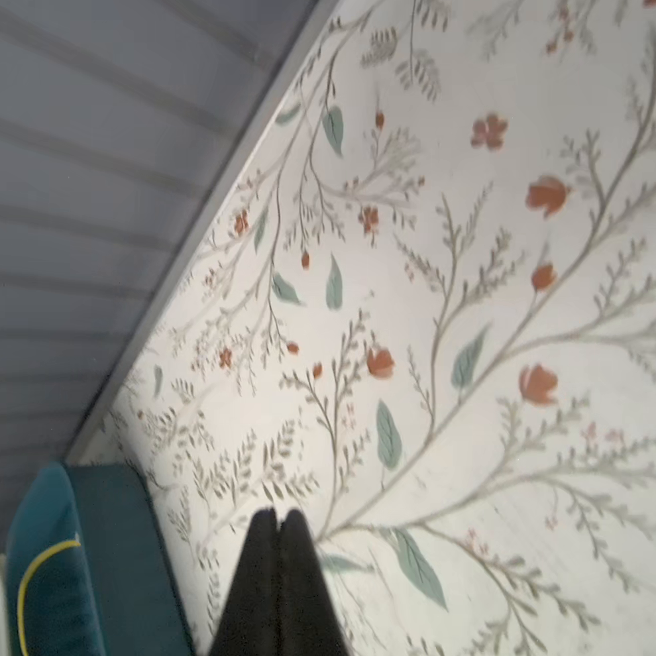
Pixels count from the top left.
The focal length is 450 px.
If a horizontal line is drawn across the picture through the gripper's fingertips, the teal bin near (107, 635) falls below it.
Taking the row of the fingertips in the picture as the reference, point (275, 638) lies below it.
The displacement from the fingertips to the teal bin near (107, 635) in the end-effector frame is 4.1 in left, 8.5 in down and 3.6 in forward.
